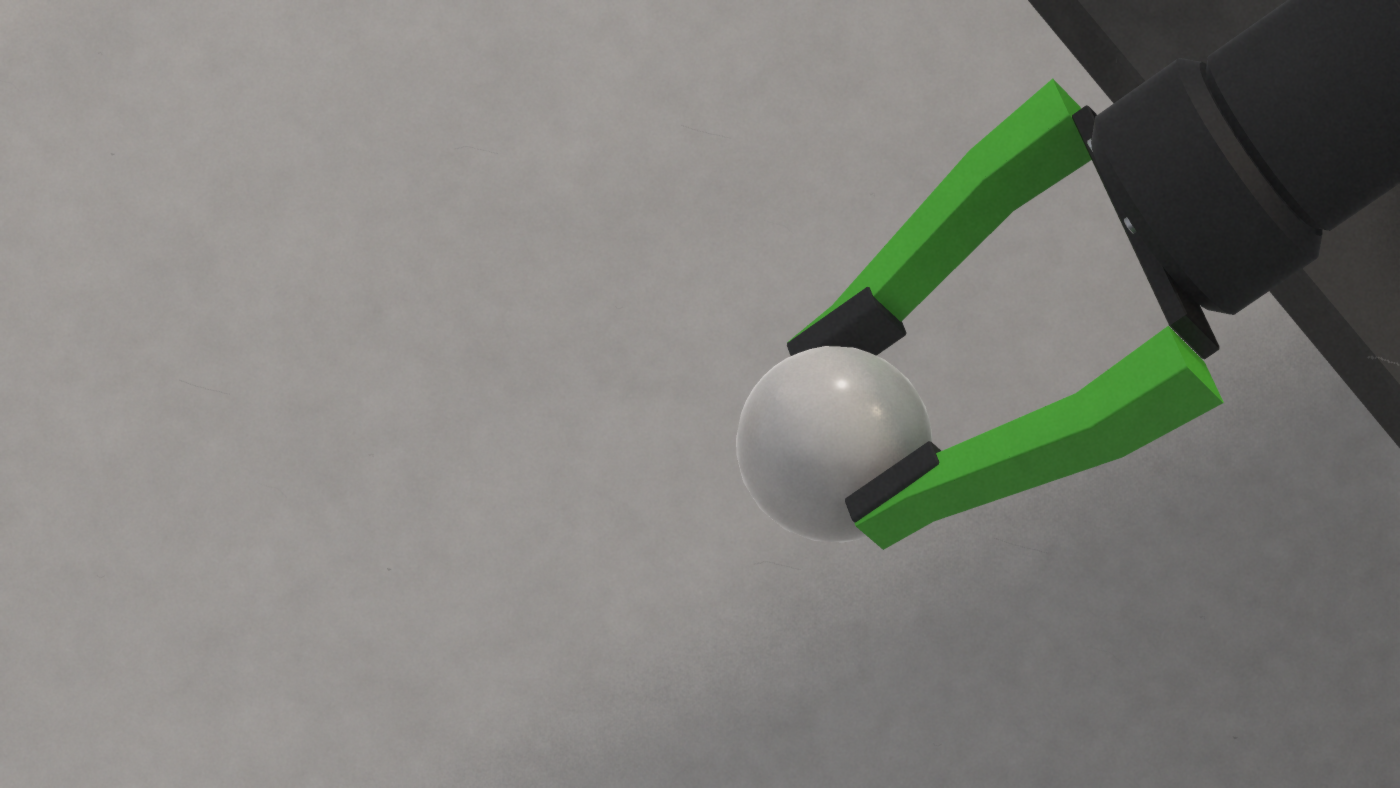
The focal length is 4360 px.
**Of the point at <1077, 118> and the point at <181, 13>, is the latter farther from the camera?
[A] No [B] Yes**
B

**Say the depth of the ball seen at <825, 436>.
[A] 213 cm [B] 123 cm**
B

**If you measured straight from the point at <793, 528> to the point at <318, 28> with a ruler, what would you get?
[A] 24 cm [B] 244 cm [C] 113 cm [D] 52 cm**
C

